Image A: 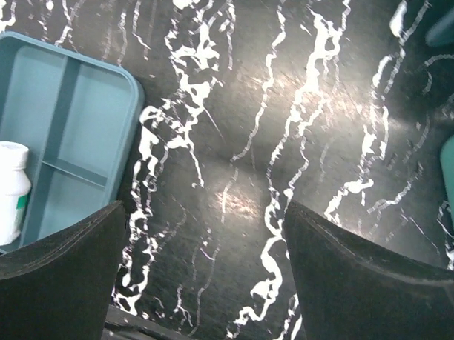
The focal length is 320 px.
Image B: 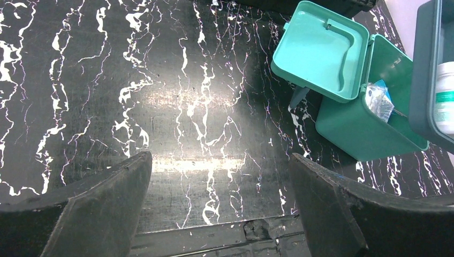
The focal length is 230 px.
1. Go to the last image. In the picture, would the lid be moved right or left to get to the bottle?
right
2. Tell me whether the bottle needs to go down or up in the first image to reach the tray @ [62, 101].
up
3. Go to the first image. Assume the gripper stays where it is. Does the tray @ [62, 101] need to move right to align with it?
yes
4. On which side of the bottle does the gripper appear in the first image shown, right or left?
right
